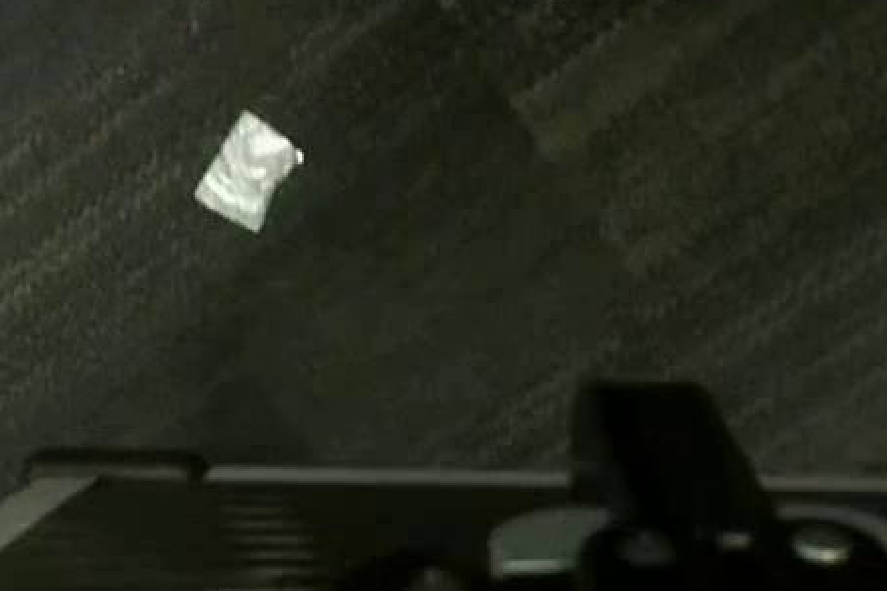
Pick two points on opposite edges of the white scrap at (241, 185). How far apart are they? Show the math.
True size ≈ 6.9 cm
Opposite edges: (223, 217), (275, 129)
Apparent size = √((275 - 223)² + (217 - 129)²) = 102 px
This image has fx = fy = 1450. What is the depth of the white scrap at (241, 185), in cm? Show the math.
Distance from the camera = focal length · true size / apparent size = 1450 · 6.9 / 102 = 98.1 cm
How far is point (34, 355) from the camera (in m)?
1.023
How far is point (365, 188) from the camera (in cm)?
97.6
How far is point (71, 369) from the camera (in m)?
1.023
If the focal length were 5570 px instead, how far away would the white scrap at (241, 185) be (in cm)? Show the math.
Distance from the camera = focal length · true size / apparent size = 5570 · 6.9 / 102 = 376.8 cm
